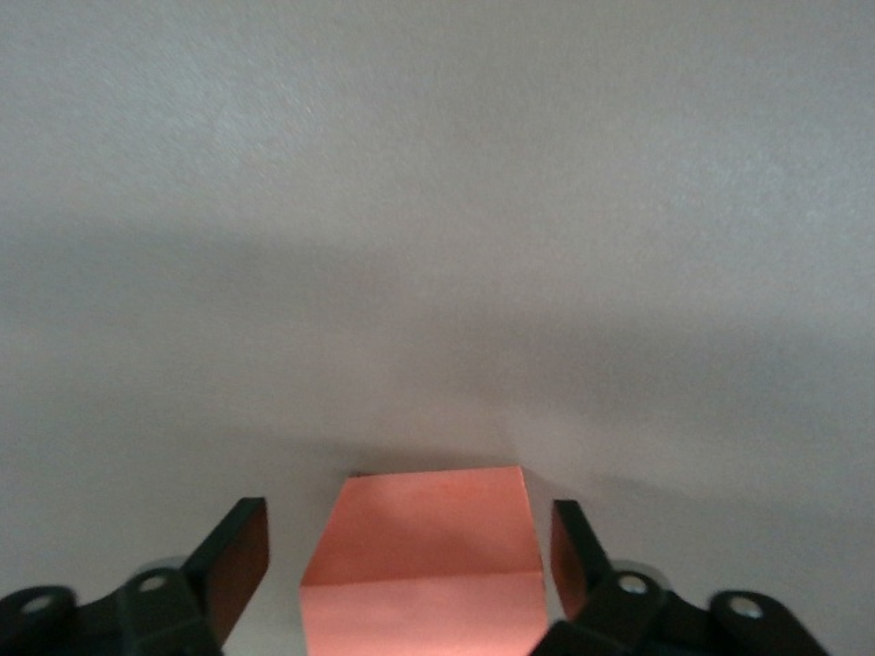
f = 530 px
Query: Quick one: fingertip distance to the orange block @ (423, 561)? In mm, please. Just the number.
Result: 25
